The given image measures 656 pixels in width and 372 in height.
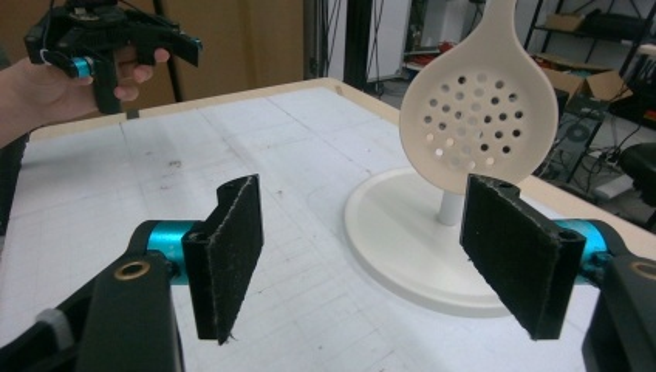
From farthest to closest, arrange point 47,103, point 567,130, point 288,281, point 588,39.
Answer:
point 588,39 > point 567,130 > point 47,103 > point 288,281

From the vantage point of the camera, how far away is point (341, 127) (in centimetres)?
54.2

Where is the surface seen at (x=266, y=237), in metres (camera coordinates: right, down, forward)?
(-0.059, 0.051, 0.328)

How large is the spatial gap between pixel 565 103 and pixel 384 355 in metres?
1.784

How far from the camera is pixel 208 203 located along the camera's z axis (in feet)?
1.222

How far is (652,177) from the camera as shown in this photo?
864 mm

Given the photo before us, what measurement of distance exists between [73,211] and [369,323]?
0.330 metres

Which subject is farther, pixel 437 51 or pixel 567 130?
pixel 437 51

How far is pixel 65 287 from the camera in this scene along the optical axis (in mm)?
276

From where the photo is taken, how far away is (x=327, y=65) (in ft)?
6.229

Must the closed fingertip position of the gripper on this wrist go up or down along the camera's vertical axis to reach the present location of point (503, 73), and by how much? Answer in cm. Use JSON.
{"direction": "up", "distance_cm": 8.1}

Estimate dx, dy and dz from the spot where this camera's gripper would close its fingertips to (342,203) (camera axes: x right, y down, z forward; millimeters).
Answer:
(8, 14, 263)

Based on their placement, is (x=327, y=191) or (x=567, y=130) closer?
(x=327, y=191)

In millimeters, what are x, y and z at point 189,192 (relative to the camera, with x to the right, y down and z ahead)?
(-160, 9, 389)

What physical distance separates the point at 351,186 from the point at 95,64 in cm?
28.2

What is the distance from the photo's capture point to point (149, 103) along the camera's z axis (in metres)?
1.804

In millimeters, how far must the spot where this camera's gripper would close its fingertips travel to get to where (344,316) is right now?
172

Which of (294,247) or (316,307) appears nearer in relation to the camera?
(316,307)

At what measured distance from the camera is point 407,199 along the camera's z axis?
36.3 cm

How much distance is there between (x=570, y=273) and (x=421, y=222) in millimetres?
267

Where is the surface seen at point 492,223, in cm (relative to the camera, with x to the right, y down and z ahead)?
(4.4, 1.0, 8.9)

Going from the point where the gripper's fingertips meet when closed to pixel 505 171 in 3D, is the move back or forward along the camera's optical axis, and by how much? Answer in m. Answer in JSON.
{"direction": "forward", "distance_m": 0.125}

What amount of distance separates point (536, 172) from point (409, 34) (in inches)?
68.60

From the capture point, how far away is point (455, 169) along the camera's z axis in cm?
25.1

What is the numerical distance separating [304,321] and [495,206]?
201mm

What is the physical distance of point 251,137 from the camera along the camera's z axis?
1.672ft

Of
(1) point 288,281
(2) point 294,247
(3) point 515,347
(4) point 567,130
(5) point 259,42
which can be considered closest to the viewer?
(3) point 515,347
